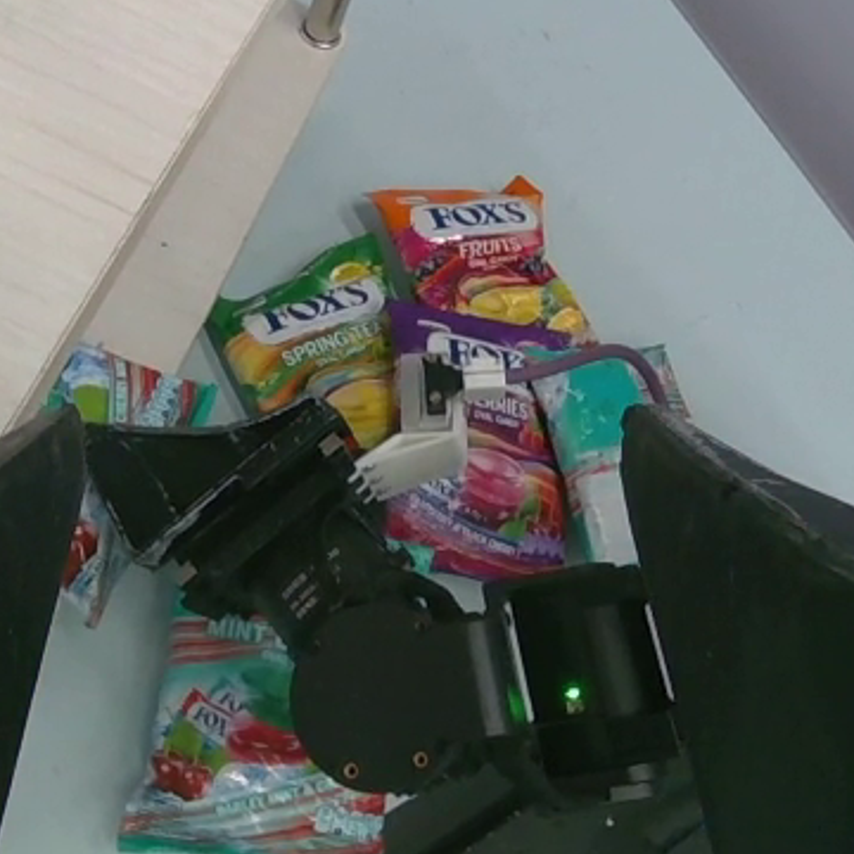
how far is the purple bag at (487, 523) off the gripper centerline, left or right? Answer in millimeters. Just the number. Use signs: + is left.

-76

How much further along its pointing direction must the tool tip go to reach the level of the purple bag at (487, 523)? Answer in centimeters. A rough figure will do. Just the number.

17

